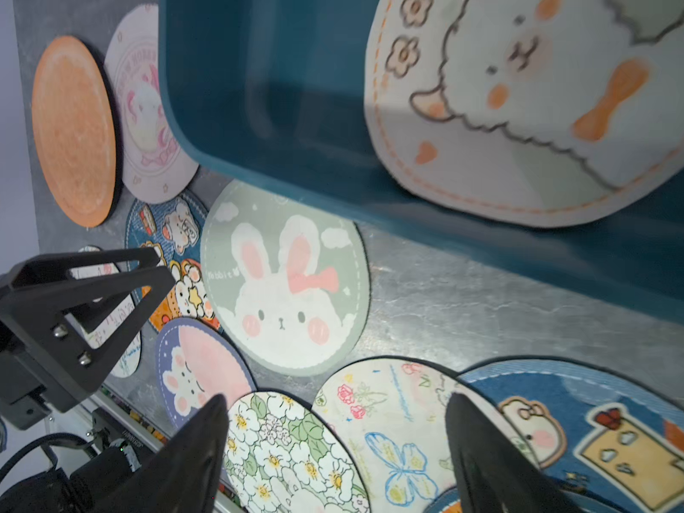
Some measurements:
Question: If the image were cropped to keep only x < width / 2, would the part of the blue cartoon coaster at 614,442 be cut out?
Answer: Yes

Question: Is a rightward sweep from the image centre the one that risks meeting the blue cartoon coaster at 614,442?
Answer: Yes

